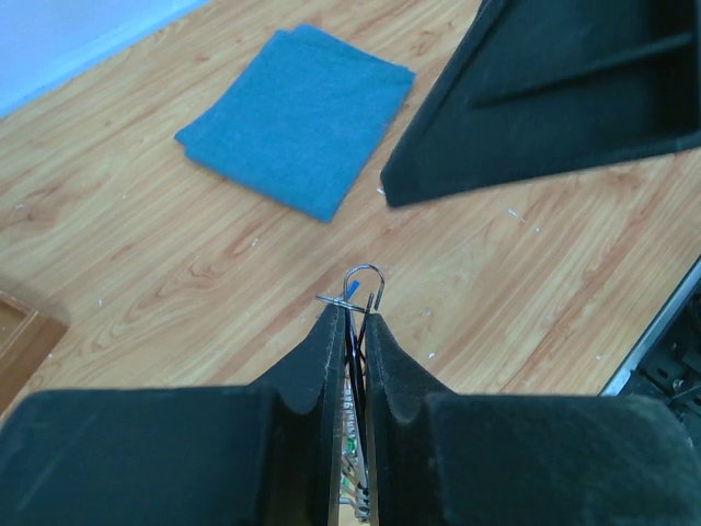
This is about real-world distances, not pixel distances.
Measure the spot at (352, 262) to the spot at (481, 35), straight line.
around 13.9 in

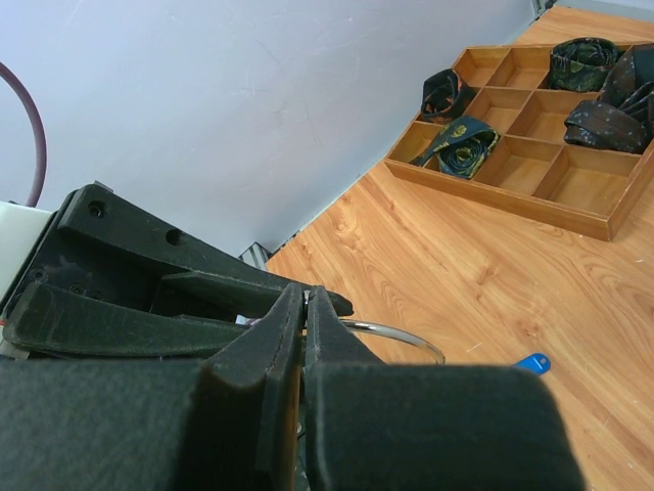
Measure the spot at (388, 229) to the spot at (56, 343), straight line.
around 22.1 in

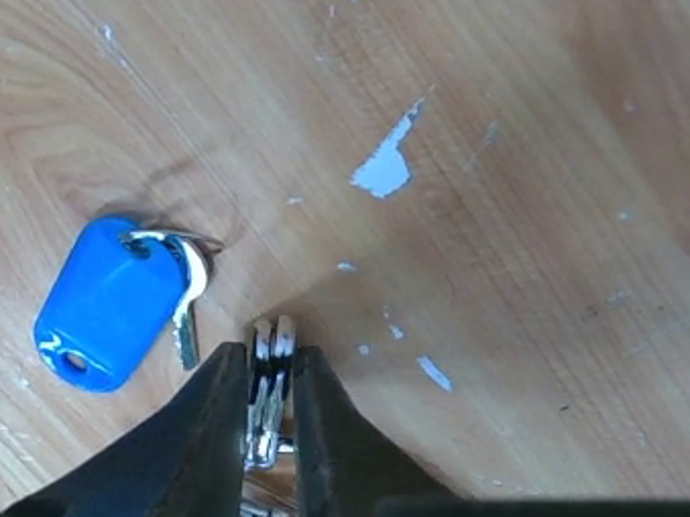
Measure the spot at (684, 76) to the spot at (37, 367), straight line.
around 5.4 in

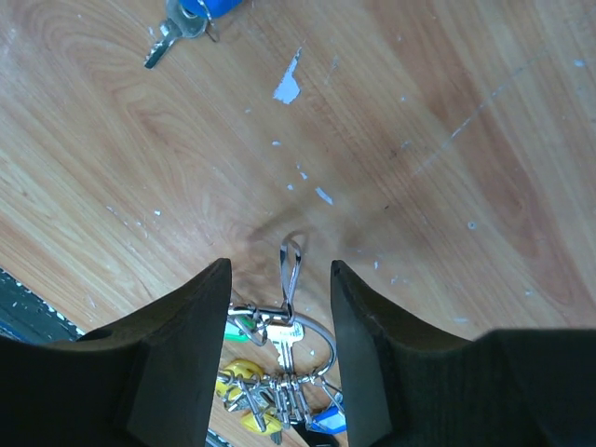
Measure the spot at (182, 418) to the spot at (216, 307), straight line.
around 1.6 in

